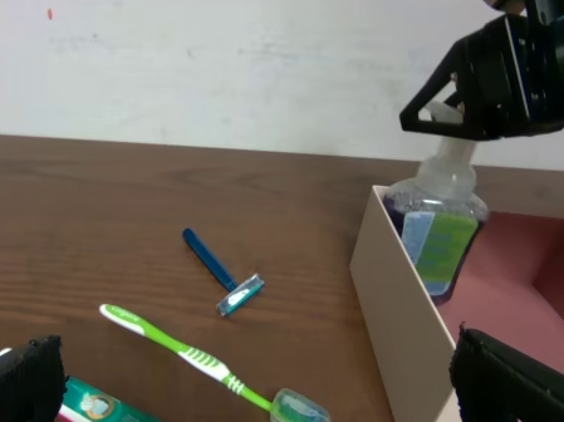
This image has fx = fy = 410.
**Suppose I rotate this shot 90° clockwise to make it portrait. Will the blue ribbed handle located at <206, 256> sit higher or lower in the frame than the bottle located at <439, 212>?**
higher

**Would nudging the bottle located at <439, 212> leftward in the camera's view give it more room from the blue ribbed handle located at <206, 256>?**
no

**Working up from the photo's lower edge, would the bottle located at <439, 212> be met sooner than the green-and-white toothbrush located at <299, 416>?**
no

